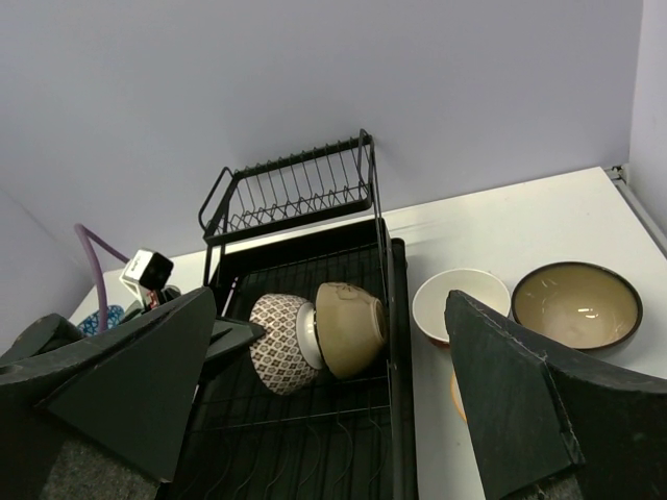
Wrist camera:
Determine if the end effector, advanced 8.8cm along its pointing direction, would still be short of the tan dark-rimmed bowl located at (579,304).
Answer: yes
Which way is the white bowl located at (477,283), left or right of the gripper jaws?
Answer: right
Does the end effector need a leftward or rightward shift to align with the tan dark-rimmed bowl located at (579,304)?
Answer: right
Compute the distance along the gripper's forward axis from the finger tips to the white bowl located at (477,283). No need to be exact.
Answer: 22cm
